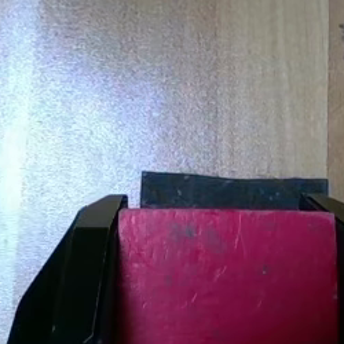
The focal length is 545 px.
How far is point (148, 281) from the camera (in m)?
0.104
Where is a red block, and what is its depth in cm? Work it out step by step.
Position in the image: (225, 304)
Edges: (120, 316), (337, 319)
Apparent size = sqrt((337 - 120)**2 + (319 - 316)**2) = 217 px
Physical size ~ 4.1 cm
Distance = focal length * physical size / apparent size = 545 * 4.1 / 217 = 10.3 cm
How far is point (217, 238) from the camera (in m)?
0.105
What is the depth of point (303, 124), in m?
0.149
